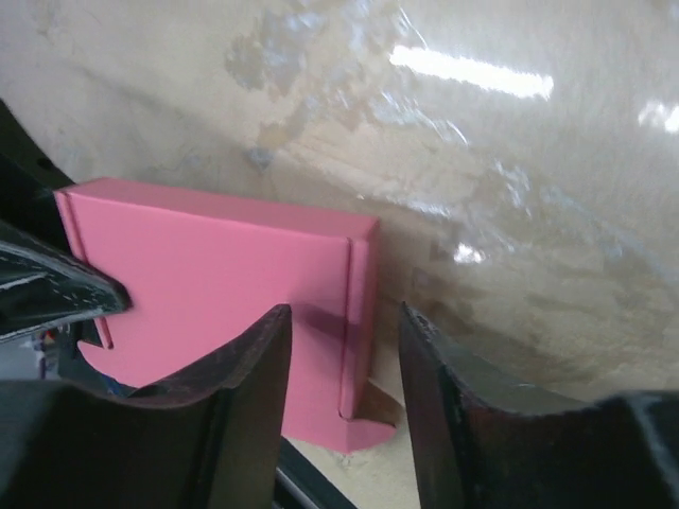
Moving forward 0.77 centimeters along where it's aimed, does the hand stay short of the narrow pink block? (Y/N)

Y

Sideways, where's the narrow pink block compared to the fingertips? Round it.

left by 5 centimeters

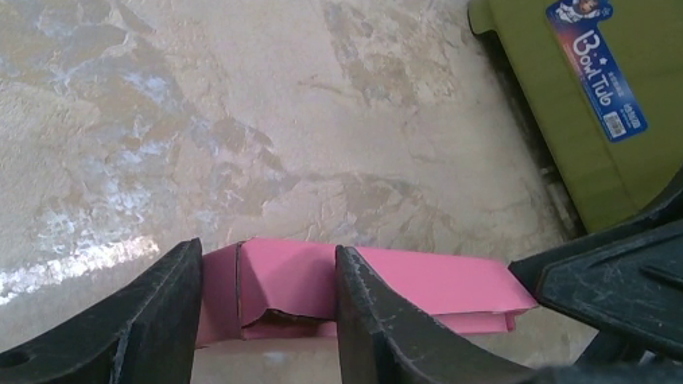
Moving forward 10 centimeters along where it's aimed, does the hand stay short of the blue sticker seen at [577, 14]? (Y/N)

Y

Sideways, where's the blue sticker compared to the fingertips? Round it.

right by 23 centimeters

